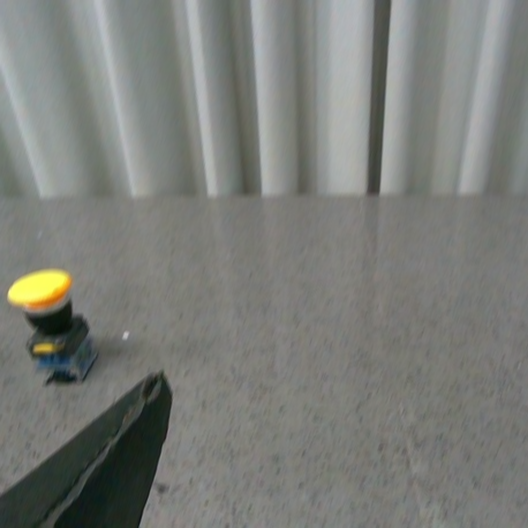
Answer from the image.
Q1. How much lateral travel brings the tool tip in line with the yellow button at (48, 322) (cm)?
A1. left: 18.7

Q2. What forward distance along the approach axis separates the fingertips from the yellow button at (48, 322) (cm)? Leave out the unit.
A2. 18.5

